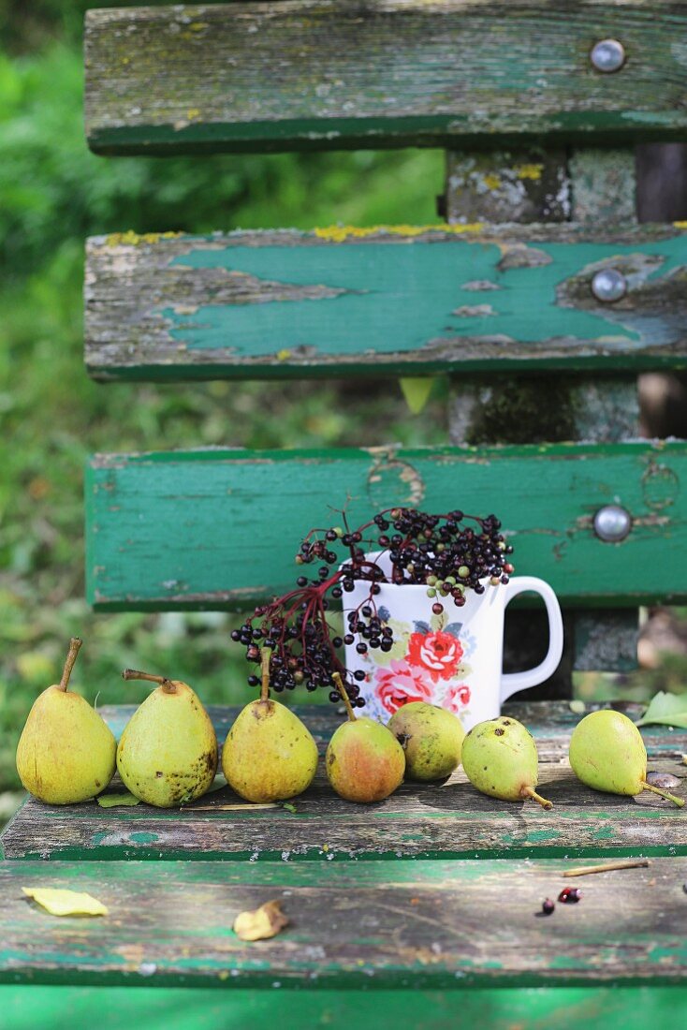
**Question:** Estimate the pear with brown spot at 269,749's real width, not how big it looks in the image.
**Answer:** 48 mm

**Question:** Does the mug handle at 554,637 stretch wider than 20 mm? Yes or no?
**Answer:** Yes

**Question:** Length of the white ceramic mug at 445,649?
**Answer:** 121 mm

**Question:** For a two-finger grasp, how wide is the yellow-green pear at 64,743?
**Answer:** 49 mm

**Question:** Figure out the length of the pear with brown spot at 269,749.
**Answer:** 77 mm

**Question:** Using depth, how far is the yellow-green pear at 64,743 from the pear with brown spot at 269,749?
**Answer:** 104 mm

